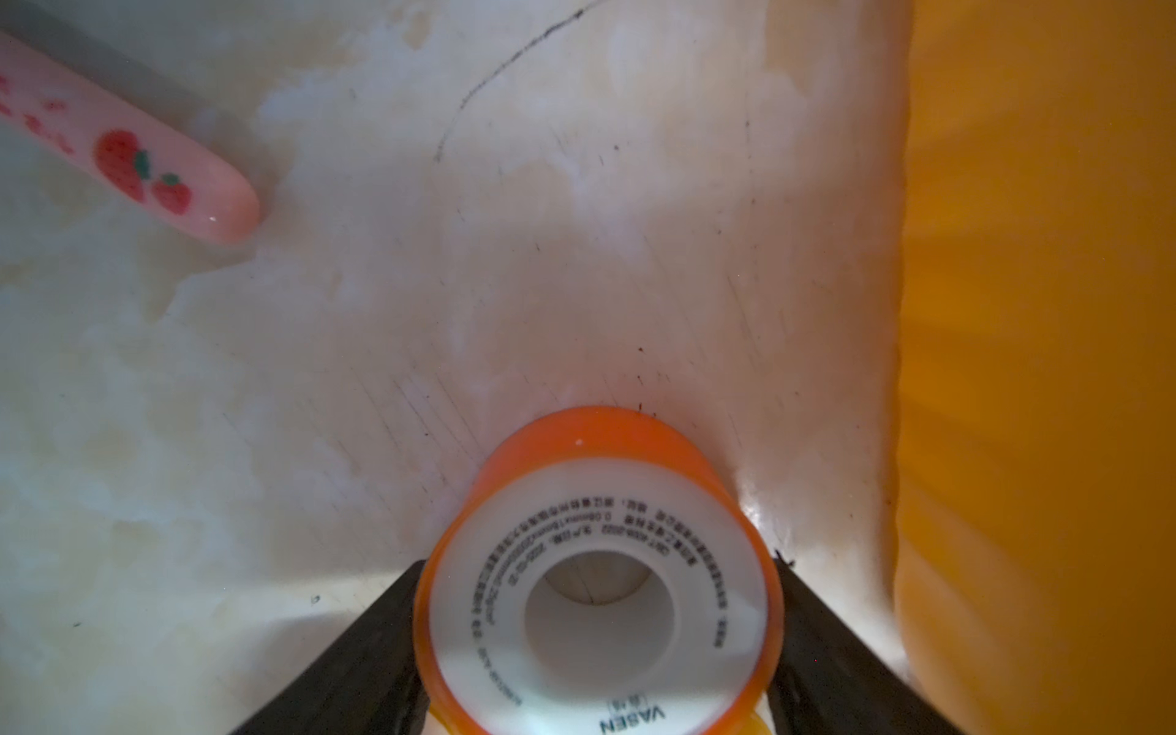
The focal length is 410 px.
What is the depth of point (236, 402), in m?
0.09
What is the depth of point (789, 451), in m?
0.10
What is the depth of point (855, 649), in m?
0.07
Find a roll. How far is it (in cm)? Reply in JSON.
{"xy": [598, 488], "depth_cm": 6.9}
